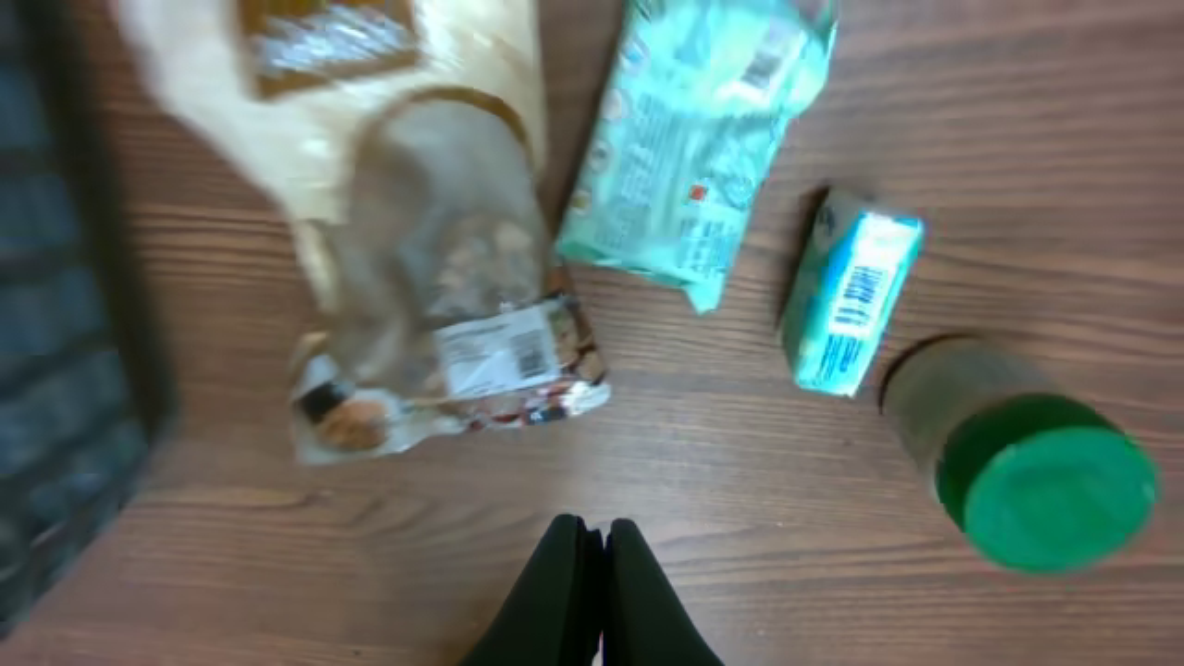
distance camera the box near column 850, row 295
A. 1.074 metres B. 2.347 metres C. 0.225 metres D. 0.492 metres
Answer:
C.
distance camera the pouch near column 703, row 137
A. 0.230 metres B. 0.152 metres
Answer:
A.
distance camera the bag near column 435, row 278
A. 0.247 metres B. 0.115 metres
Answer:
A.
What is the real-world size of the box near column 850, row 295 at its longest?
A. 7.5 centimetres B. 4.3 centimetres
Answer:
A.
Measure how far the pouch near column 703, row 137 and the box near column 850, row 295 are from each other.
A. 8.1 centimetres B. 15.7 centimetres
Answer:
A.
